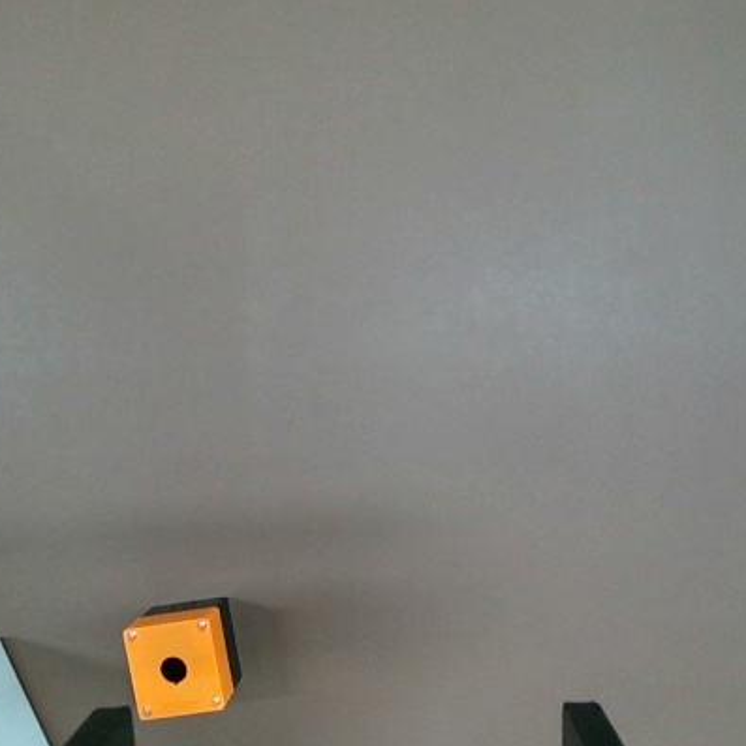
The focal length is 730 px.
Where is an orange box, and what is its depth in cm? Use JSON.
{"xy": [181, 652], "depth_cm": 58.3}
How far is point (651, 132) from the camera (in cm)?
59.7
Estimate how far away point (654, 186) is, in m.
0.601
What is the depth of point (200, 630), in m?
0.581
